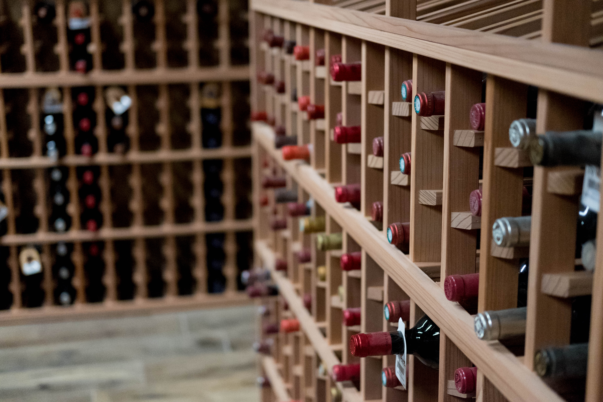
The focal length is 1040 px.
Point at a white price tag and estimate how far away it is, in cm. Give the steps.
Position in the image: (401, 358)
Edge pixels: (401, 318), (404, 389)
Span in the image = sqrt((404 - 401)**2 + (389 - 318)**2) = 71 px
True span ~ 9.5 cm
Depth = focal length * true span / span in the image = 1040 * 9.5 / 71 = 139.2 cm
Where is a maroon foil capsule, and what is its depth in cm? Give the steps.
Position in the image: (370, 344)
Edge pixels: (349, 346), (390, 343)
Span in the image = sqrt((390 - 349)**2 + (346 - 343)**2) = 41 px
True span ~ 5.5 cm
Depth = focal length * true span / span in the image = 1040 * 5.5 / 41 = 139.5 cm
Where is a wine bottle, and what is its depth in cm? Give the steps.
Position in the image: (395, 343)
Edge pixels: (349, 345), (439, 342)
Span in the image = sqrt((439 - 349)**2 + (345 - 342)**2) = 90 px
True span ~ 12.0 cm
Depth = focal length * true span / span in the image = 1040 * 12.0 / 90 = 138.7 cm
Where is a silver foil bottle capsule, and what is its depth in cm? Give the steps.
Position in the image: (500, 323)
Edge pixels: (473, 328), (525, 320)
Span in the image = sqrt((525 - 473)**2 + (328 - 320)**2) = 53 px
True span ~ 5.7 cm
Depth = focal length * true span / span in the image = 1040 * 5.7 / 53 = 111.8 cm
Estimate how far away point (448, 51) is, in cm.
117.1
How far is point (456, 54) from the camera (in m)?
1.152
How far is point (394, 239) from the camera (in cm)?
140.7
